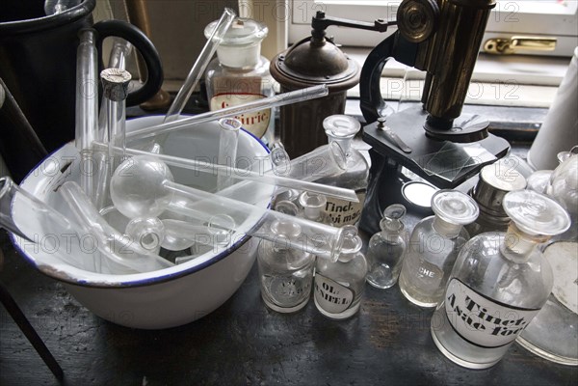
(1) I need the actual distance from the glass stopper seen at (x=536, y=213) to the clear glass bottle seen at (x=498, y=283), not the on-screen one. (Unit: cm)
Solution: 8.3 centimeters.
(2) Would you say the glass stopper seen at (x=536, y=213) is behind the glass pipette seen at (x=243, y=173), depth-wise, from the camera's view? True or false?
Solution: False.
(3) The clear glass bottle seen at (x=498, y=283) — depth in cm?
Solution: 59.6 centimeters.
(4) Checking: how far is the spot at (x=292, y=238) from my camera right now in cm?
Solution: 61.3 centimeters.
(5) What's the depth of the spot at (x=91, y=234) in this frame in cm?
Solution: 60.6 centimeters.
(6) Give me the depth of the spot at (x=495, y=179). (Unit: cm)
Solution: 66.3 centimeters.
